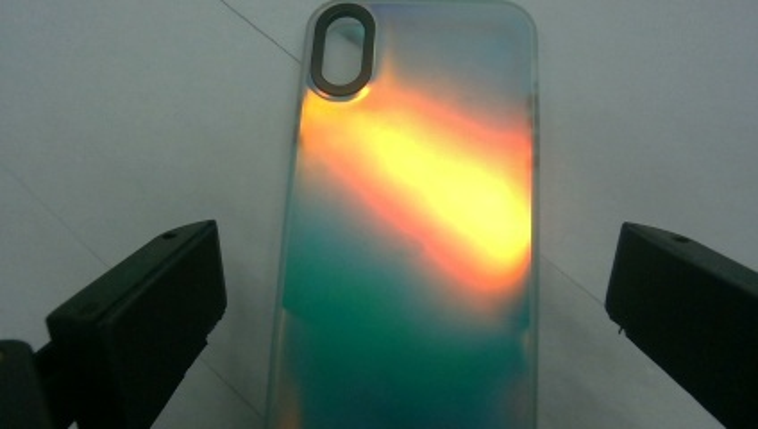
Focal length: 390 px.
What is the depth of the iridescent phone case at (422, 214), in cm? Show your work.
Actual size ≈ 7.8 cm
Endpoints: (286, 214), (537, 214)
Apparent size = 537 - 286 = 251 px
Depth = focal length × actual size / apparent size = 390 × 7.8 / 251 = 12.1 cm
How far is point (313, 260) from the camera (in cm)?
11.9
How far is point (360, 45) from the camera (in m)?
0.132
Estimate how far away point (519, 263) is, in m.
0.116
